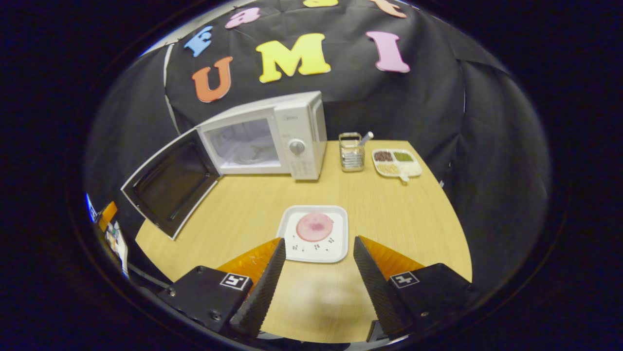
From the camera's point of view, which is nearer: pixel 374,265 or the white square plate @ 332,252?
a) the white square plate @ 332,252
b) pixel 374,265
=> b
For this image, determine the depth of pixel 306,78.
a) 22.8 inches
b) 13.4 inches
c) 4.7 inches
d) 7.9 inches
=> a
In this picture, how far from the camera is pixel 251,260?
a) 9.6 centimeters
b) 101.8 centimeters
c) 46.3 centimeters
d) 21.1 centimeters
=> a
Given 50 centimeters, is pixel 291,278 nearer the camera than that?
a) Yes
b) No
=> a
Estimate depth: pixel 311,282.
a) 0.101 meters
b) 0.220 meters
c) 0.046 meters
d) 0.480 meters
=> b
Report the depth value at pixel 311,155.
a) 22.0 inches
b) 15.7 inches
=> b
